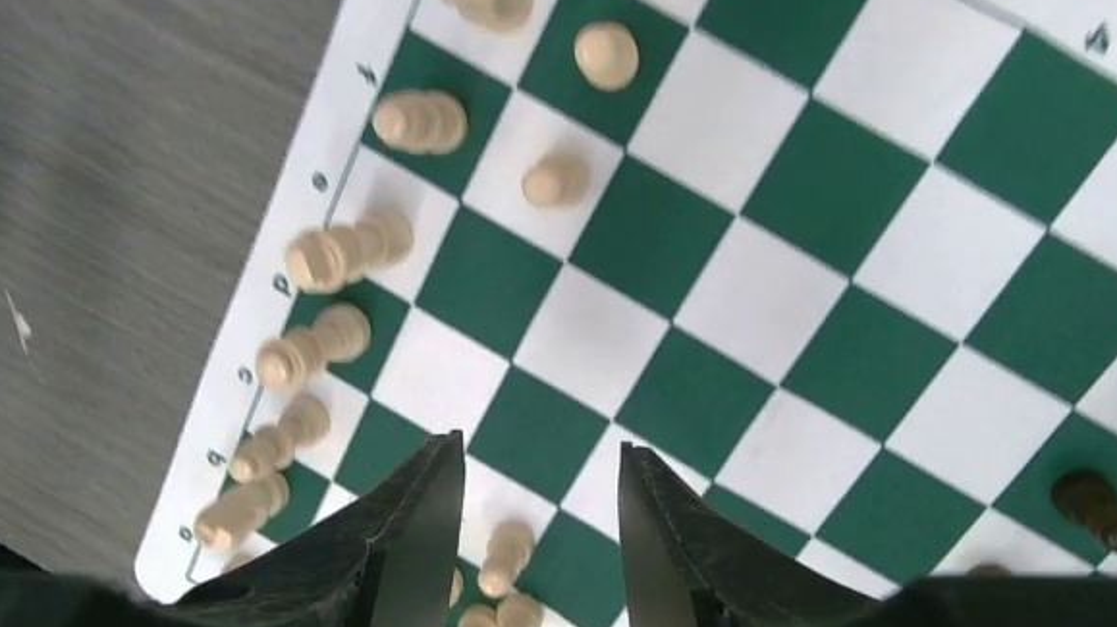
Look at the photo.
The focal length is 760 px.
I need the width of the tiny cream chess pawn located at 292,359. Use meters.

0.014 m

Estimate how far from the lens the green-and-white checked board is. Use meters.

0.214 m

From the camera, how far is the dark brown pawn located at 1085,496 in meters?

0.209 m

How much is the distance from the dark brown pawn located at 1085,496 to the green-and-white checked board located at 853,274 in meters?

0.089 m

